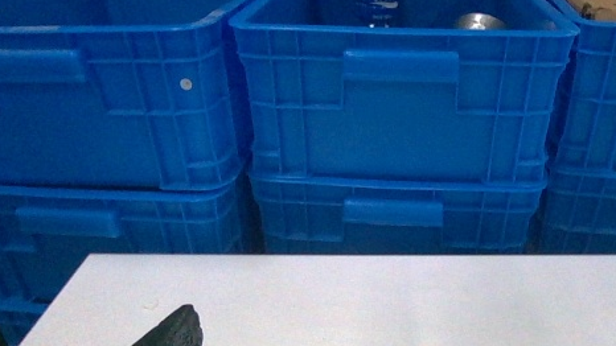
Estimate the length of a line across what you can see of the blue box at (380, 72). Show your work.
Actual size ≈ 28.7 cm
Endpoints: (246, 72), (559, 72)
Size in the image = 559 - 246 = 313 px
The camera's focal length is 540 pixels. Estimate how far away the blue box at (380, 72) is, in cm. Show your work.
Distance = focal length × actual size / size in the image = 540 × 28.7 / 313 = 49.5 cm
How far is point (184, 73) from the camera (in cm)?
46.0
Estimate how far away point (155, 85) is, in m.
0.465
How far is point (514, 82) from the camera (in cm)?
48.7
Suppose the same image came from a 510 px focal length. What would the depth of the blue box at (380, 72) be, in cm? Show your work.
Distance = focal length × actual size / size in the image = 510 × 28.7 / 313 = 46.8 cm
